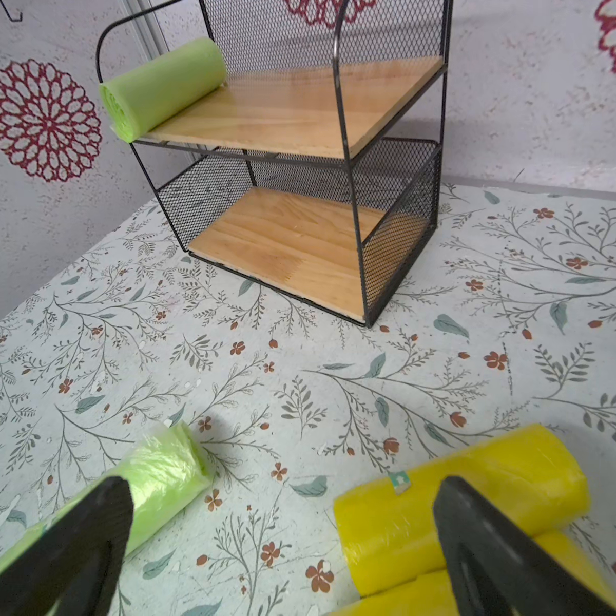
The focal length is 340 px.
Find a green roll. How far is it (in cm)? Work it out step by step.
Pixel: (148, 95)
Endpoints: (109, 116), (224, 62)
Apparent size = √((224 - 109)² + (116 - 62)²) = 127 px
True size ≈ 13.8 cm
Distance from the camera = focal length · true size / apparent size = 340 · 13.8 / 127 = 36.9 cm
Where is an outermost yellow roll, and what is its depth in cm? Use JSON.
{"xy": [524, 471], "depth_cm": 19.0}
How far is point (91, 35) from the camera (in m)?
0.597
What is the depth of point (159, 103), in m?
0.360
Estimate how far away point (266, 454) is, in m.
0.285
